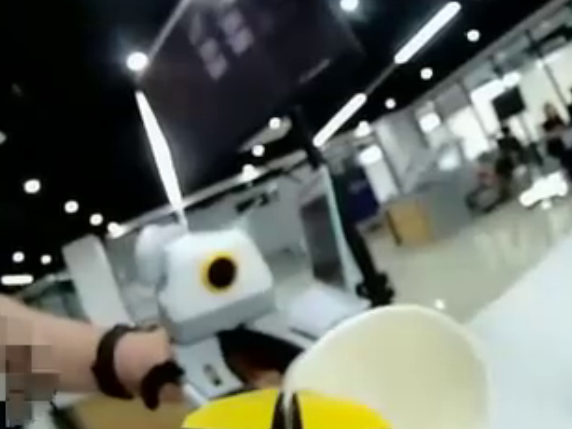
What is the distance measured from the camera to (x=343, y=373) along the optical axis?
0.123 meters

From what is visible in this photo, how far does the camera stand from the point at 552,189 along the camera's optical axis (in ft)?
13.464

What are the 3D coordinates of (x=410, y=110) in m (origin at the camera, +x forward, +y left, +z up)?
(5.341, -1.789, 1.483)

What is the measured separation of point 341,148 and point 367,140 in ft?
1.259

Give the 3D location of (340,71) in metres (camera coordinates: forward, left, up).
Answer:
(0.587, -0.085, 0.223)

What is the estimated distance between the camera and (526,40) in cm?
432.3

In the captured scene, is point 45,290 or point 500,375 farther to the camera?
point 45,290

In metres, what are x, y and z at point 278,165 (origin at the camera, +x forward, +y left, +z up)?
(5.844, 0.109, 0.733)

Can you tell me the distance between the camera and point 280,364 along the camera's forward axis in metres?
0.262

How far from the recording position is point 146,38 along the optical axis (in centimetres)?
257.0

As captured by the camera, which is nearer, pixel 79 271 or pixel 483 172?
pixel 483 172

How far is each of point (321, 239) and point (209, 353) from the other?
56.0cm

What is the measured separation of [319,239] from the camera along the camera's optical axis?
798 millimetres

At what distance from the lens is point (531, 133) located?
14.418 feet

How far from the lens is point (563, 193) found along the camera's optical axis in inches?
155.06

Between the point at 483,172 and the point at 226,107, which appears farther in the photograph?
the point at 483,172

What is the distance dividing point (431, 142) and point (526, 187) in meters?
1.459

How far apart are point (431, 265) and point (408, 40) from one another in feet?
8.688

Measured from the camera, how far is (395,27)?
13.046 ft

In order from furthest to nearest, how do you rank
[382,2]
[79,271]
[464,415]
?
[79,271] → [382,2] → [464,415]

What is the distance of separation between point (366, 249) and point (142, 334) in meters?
0.587

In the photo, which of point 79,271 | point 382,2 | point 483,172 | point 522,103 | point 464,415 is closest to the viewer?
point 464,415

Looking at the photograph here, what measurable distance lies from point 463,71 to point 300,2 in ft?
16.949
